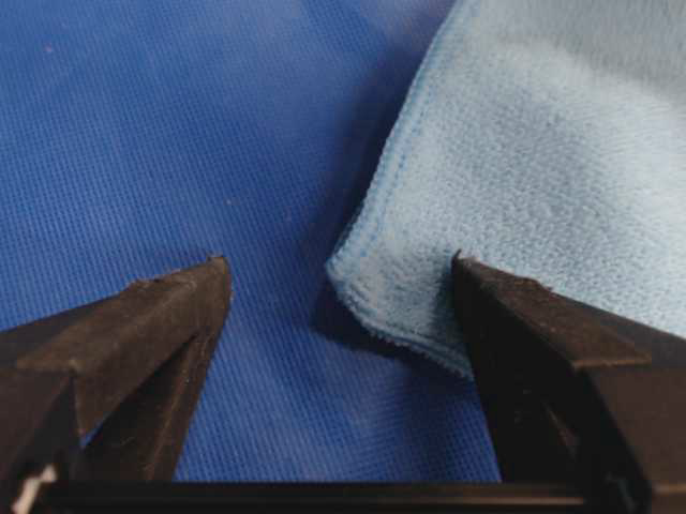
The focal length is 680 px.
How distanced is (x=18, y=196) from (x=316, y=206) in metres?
0.070

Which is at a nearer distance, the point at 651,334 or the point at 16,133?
the point at 651,334

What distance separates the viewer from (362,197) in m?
0.159

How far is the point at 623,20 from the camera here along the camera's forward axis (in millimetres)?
174

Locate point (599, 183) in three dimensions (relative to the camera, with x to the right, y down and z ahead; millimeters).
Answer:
(60, -15, 151)

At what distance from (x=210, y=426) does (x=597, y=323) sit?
83 mm

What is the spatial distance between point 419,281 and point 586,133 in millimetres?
51

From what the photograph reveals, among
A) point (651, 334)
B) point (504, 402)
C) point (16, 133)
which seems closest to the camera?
point (651, 334)

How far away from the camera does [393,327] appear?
16.0 centimetres

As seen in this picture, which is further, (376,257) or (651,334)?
(376,257)

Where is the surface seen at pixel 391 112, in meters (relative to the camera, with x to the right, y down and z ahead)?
(0.015, -0.035, 0.168)

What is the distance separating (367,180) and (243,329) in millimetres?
45

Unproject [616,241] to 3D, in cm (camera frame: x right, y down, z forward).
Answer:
(6.6, -0.3, 15.7)

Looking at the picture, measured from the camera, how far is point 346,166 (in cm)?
16.2

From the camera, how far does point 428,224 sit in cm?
16.5

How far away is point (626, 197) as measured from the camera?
0.150 m

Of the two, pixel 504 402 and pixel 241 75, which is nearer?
pixel 504 402

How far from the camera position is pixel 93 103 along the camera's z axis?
6.61 inches

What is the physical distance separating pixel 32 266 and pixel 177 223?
0.034 metres

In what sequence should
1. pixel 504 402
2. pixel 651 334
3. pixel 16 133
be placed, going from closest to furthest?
pixel 651 334 < pixel 504 402 < pixel 16 133

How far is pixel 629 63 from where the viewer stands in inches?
6.64

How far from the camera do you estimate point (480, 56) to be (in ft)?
0.580
